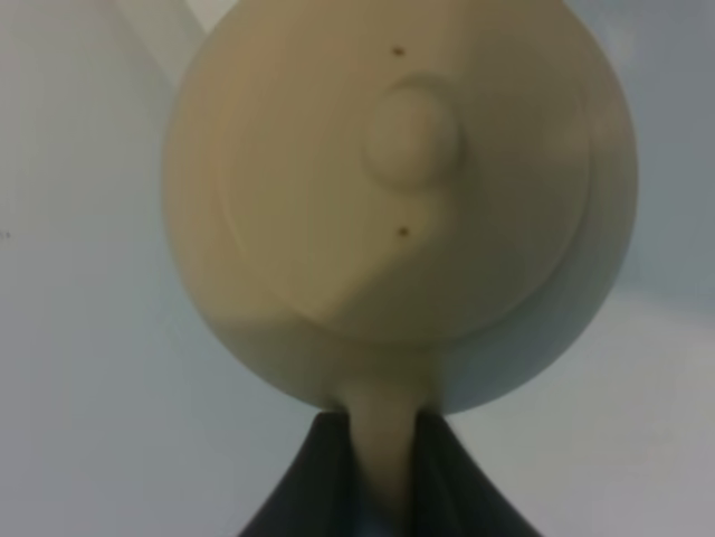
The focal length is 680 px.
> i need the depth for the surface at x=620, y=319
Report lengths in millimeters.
205 millimeters
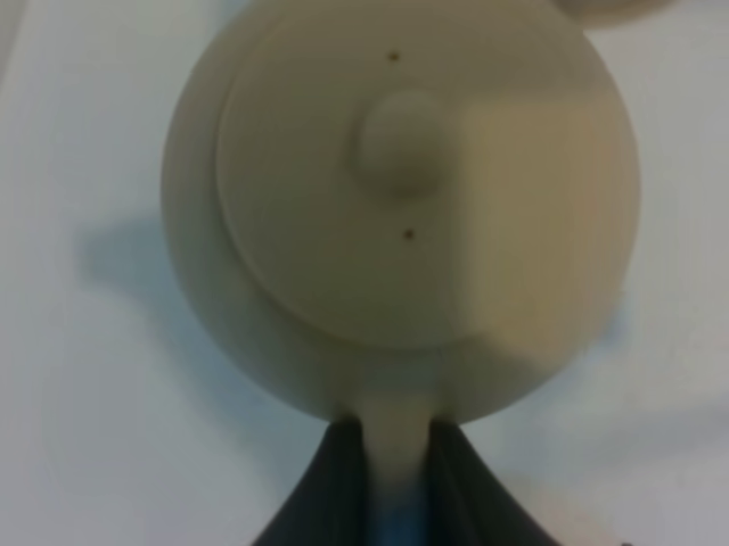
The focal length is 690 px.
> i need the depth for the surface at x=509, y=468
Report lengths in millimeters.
218 millimeters
